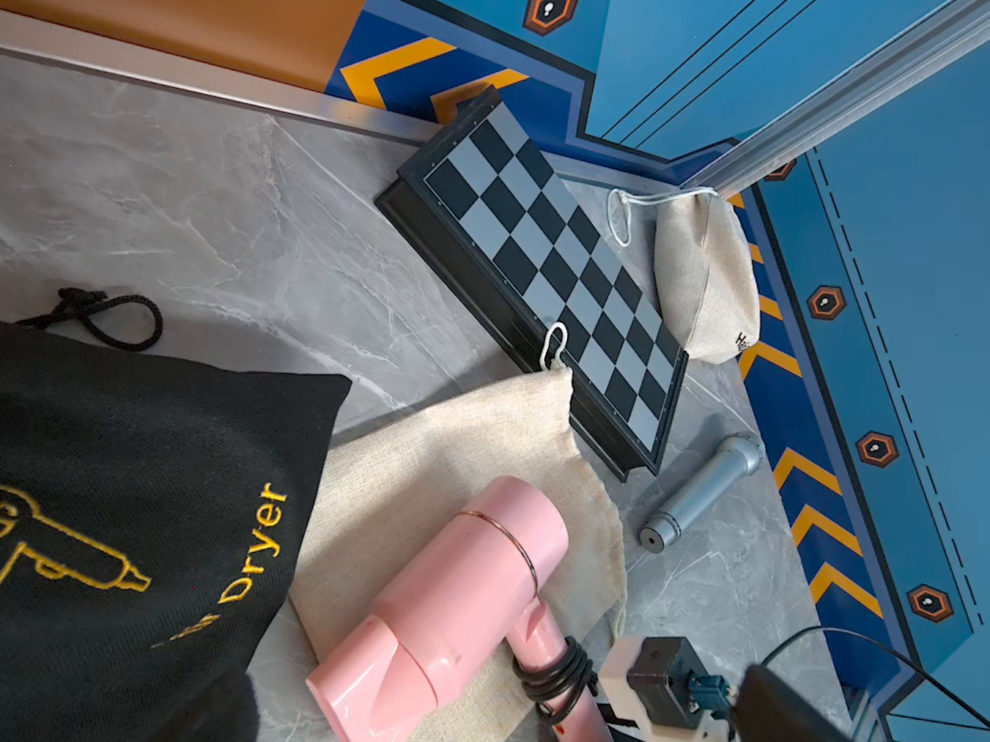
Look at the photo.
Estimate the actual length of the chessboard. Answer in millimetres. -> 314mm
